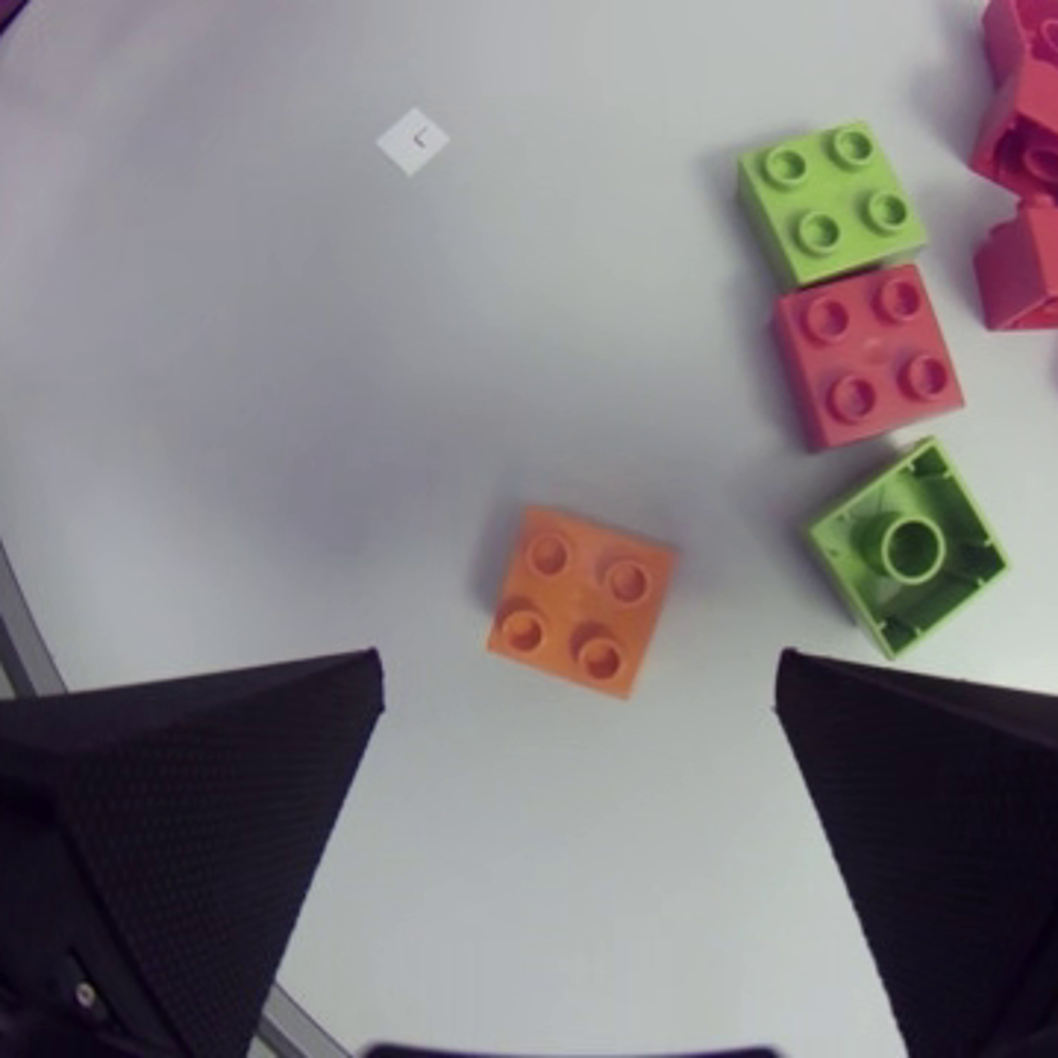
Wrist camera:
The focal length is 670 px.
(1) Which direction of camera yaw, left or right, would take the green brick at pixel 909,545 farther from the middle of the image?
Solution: left
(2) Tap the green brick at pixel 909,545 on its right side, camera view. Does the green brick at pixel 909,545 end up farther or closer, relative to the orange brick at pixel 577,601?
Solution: closer
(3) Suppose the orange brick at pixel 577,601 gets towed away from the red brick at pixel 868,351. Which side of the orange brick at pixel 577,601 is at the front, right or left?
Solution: left
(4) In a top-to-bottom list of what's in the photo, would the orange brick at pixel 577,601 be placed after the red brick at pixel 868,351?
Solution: yes
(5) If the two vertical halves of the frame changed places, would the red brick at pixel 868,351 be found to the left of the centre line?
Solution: yes
